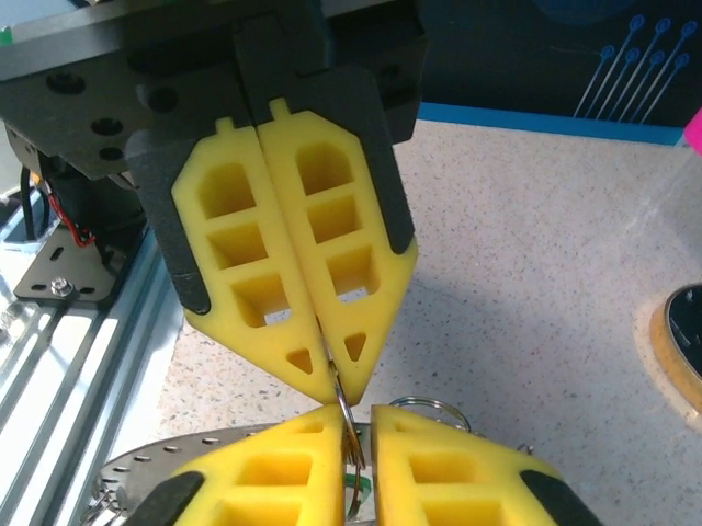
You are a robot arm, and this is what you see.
Input: At what distance from the camera does the spot at <132, 418> appear? A rough figure will do.
Output: 11 in
Input: How far into the scene is the spot at <52, 468>, counting from the camera? A rough figure will do.
Output: 10 in
Input: What's the depth of the spot at <580, 47> in this frame? A rough figure will do.
Output: 23 in
Input: does the spot at <476, 477> sit closer to the lens than the spot at <397, 179> does
(yes/no)
Output: yes
Input: So how far away from us is the spot at <9, 293> in this picture? A rough figure will do.
Output: 13 in
